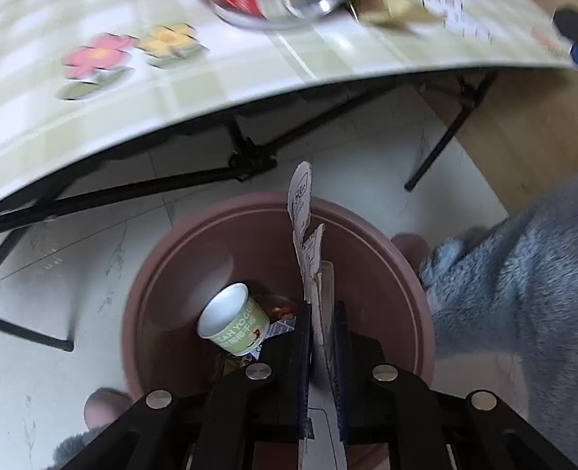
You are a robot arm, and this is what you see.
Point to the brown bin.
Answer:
(x=153, y=297)
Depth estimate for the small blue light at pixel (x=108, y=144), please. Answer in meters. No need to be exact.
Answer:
no small blue light in view
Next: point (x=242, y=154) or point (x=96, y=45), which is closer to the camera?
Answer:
point (x=96, y=45)
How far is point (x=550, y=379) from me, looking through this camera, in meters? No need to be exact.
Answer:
0.18 m
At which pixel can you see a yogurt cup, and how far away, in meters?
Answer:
(x=231, y=321), 0.37 m
